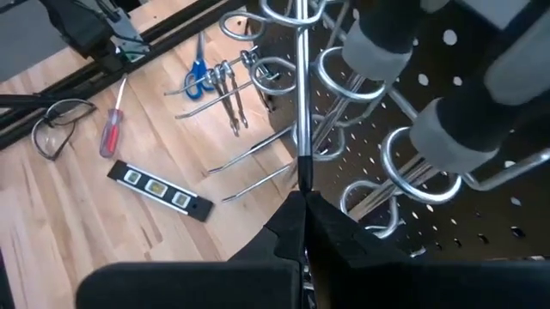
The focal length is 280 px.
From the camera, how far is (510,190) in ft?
0.392

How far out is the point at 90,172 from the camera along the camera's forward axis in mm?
566

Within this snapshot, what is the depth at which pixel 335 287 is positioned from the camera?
0.066 metres

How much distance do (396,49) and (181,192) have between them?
1.629ft

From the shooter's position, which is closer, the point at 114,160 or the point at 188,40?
the point at 114,160

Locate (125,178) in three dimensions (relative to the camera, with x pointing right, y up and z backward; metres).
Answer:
(-0.300, -0.048, -0.539)

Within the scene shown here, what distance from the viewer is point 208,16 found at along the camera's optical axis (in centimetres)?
67.8

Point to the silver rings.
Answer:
(412, 163)

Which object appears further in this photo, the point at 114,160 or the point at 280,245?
the point at 114,160

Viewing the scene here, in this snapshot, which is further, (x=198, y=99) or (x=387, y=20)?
(x=198, y=99)

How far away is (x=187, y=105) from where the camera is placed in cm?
60.3

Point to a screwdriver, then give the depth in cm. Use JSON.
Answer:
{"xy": [301, 94], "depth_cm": 10.7}

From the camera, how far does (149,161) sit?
0.562 metres

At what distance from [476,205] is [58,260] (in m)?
0.648

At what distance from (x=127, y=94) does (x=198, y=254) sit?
0.398 metres

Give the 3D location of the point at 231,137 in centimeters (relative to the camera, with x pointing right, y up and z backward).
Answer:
(-9.8, 3.4, -56.3)

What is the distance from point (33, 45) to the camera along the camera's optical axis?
5.796 feet

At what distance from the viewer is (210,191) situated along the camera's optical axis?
52.6 centimetres

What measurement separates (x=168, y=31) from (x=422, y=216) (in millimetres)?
704
